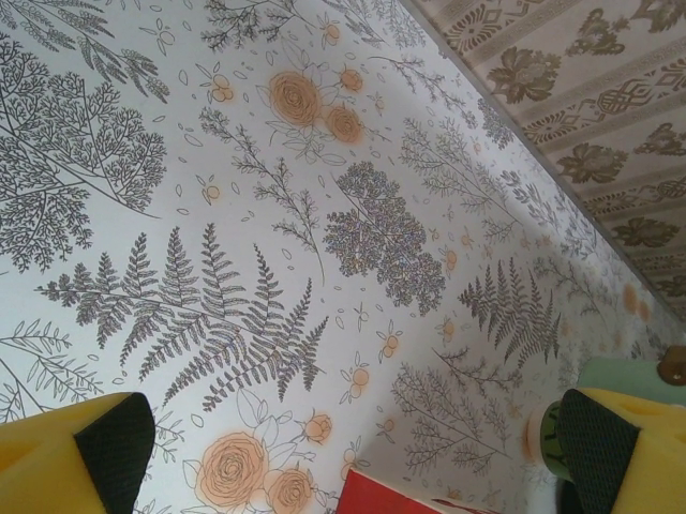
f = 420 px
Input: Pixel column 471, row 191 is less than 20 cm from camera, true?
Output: no
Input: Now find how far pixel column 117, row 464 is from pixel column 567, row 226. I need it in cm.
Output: 49.7 cm
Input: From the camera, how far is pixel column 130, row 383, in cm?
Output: 21.1 cm
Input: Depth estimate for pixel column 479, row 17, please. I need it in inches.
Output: 15.4 in
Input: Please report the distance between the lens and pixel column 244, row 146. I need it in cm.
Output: 26.4 cm
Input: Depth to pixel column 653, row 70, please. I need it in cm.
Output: 36.9 cm
